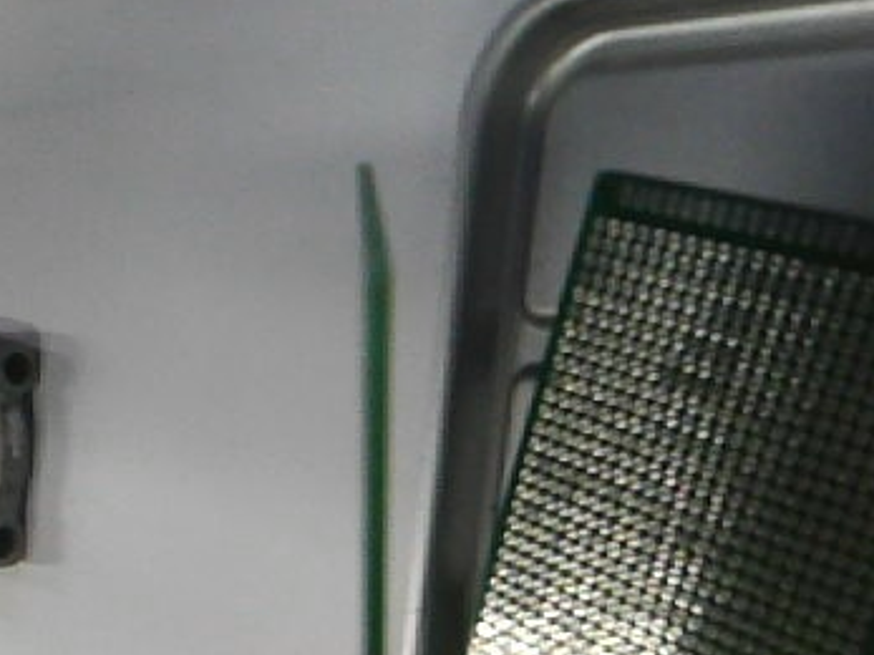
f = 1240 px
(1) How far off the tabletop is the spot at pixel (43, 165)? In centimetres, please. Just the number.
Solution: 0.0
